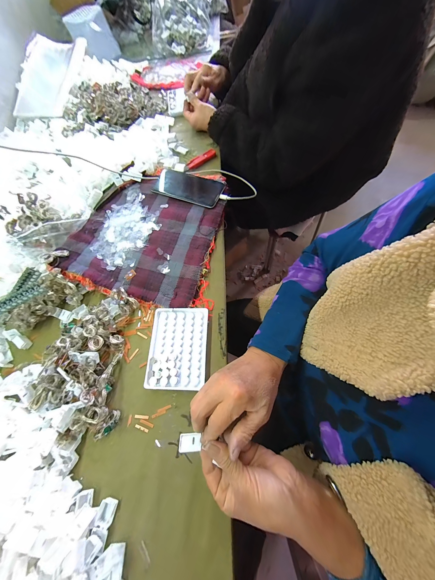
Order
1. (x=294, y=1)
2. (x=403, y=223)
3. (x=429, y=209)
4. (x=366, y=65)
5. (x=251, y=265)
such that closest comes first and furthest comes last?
(x=429, y=209), (x=403, y=223), (x=294, y=1), (x=366, y=65), (x=251, y=265)

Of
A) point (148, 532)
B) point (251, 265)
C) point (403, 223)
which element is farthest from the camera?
point (251, 265)

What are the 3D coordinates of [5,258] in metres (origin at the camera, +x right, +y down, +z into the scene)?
(-0.413, -0.062, 0.418)

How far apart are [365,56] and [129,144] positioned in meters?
0.521

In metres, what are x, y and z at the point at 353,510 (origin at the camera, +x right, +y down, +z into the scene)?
(0.138, 0.223, 0.216)

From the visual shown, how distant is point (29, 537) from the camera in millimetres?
242

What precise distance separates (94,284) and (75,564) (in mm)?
359

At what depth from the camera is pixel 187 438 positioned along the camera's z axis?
0.270 meters

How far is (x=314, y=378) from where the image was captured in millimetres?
286

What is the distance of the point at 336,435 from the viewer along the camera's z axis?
0.866 feet

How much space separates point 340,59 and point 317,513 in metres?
0.683

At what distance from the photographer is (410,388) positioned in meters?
0.143

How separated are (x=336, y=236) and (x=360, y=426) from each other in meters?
0.239

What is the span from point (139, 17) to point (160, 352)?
143.6cm

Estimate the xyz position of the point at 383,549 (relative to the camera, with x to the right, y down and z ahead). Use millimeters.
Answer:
(152, 237, 195)

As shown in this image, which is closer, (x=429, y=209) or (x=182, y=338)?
(x=429, y=209)

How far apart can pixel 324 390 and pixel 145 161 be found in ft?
1.989

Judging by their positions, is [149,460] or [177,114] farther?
[177,114]

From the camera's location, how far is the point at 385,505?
19.6 centimetres

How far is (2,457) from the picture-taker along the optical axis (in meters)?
0.291

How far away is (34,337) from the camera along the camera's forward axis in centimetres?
40.1

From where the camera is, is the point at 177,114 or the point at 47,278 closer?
the point at 47,278

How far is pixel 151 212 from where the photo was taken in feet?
1.558
